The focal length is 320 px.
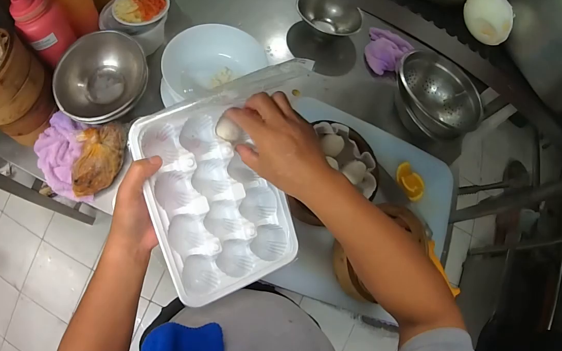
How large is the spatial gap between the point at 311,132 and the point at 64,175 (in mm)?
421

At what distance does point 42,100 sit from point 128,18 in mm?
222

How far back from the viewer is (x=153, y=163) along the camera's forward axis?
0.302 meters

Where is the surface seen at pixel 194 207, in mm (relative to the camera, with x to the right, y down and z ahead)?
(-98, 37, 352)

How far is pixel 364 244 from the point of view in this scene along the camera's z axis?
1.043ft

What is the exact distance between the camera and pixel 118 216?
0.298 m

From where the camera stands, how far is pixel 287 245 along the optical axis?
41.4 centimetres

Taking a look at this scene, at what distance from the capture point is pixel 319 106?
616 mm

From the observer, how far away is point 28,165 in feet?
1.542

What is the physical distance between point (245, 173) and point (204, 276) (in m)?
0.143

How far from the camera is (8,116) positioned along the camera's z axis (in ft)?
1.213

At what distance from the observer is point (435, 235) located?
0.569 m

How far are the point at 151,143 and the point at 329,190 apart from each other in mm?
212

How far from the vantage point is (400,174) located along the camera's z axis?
23.16 inches

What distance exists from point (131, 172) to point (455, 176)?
666 mm

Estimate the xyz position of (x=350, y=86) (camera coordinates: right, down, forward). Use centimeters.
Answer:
(15.8, -19.1, 66.7)

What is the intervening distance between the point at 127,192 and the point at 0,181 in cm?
56.4

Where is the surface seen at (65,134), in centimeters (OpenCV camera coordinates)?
(-37.7, -7.5, 46.4)
